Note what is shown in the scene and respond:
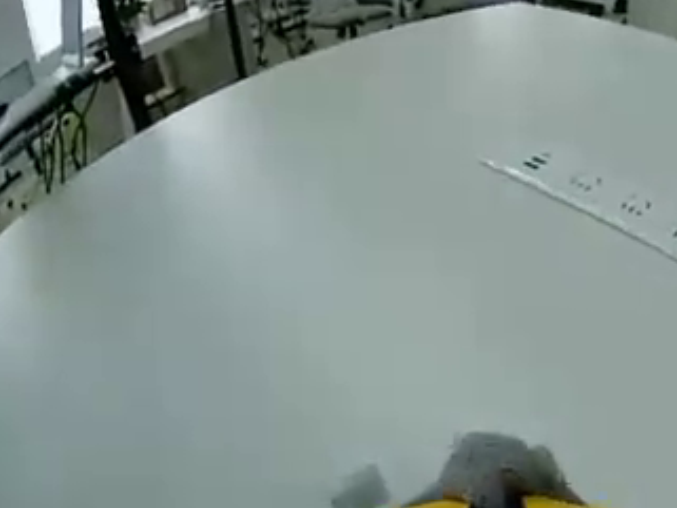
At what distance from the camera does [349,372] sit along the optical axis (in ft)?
0.69

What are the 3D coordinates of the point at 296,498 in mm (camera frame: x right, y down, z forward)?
(-24, 99, 168)

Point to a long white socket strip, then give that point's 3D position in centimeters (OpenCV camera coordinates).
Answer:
(665, 230), at (20.3, -2.0, 22.9)

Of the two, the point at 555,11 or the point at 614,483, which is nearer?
the point at 614,483

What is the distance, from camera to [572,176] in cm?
29.1

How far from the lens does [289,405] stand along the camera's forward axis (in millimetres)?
203

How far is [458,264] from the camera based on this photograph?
9.72 inches

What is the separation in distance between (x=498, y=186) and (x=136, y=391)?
10.63 inches

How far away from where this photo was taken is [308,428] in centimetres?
19.1

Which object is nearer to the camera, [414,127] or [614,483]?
[614,483]

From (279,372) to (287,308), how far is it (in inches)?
1.66

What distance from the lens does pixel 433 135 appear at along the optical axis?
0.37 m

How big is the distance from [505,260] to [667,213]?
0.13 m

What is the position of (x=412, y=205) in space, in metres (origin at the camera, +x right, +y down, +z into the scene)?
(0.049, -0.033, 0.299)

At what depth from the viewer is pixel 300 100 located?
0.51 metres

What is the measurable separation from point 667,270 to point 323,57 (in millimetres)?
581

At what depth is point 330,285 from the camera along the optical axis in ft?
0.85

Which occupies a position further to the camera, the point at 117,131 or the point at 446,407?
the point at 117,131
